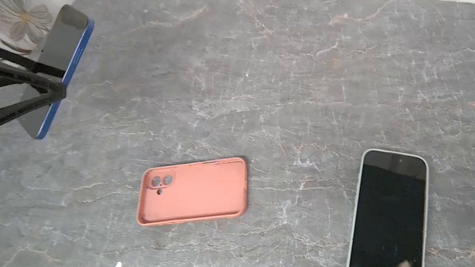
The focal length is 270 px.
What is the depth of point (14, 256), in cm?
38.3
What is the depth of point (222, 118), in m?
0.413
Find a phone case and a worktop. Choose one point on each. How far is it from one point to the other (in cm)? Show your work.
Phone case: pixel (191, 191), depth ≈ 37.0 cm
Worktop: pixel (299, 71), depth ≈ 42.3 cm
Difference in the image plane ≈ 22.3 cm
Depth difference = 42.3 - 37.0 = 5.3 cm
Straight-line distance = √(difference in the image plane² + depth difference²) = √(22.3² + 5.3²) = 22.9 cm
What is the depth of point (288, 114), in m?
0.393
